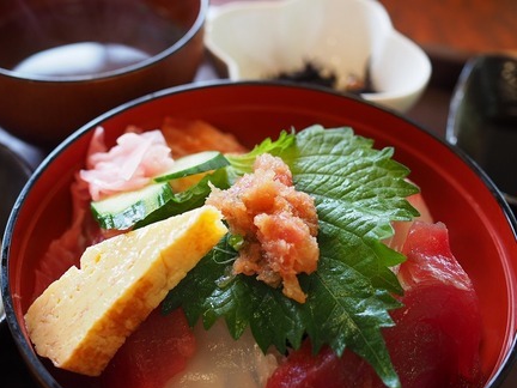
For the pink pickled ginger at column 126, row 163, the width is 1.1 inches.
The green shiso leaf at column 341, row 262 has a width of 2.7 inches.
